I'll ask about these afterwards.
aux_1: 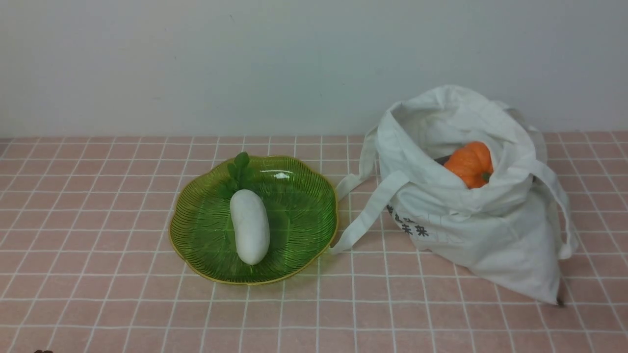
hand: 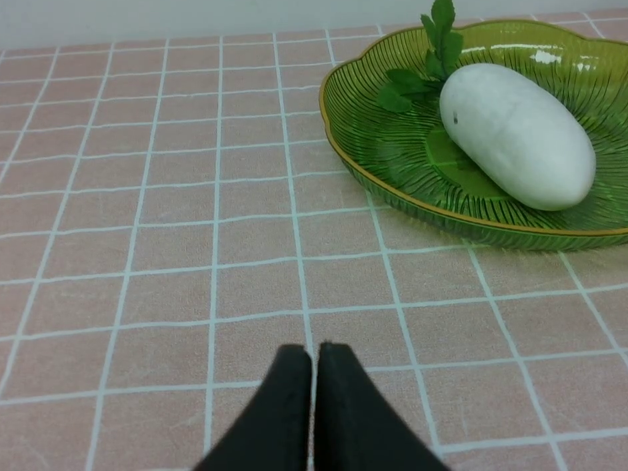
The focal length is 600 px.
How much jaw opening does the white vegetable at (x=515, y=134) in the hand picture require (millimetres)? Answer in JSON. {"estimate_mm": 59}
